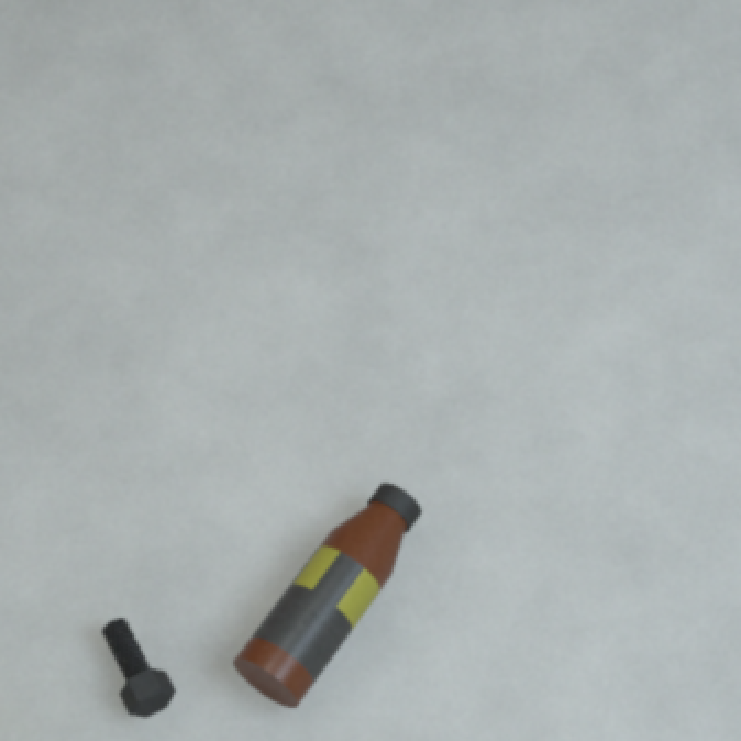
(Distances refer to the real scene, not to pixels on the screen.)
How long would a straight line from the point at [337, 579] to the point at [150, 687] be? Approximately 119 mm.
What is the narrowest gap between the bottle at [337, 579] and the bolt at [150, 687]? Approximately 35 mm.
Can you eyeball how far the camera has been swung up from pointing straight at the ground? Approximately 33°.
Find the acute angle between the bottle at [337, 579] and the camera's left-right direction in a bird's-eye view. Approximately 56°.
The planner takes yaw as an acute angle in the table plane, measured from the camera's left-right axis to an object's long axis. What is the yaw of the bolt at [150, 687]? Approximately 62°.
